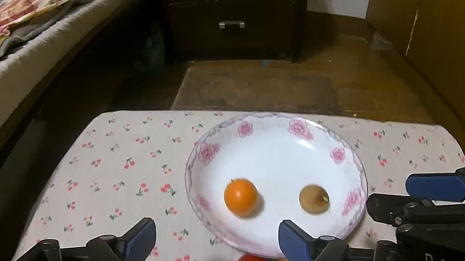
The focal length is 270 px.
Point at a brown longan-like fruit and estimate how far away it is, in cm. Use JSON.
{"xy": [314, 199], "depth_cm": 24.3}
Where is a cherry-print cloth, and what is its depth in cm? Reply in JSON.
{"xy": [119, 172], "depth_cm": 31.3}
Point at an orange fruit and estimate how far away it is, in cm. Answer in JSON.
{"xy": [240, 197], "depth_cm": 24.6}
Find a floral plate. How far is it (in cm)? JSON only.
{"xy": [353, 168], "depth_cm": 26.4}
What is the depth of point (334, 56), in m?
1.06
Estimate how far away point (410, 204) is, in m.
0.11
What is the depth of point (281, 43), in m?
0.96
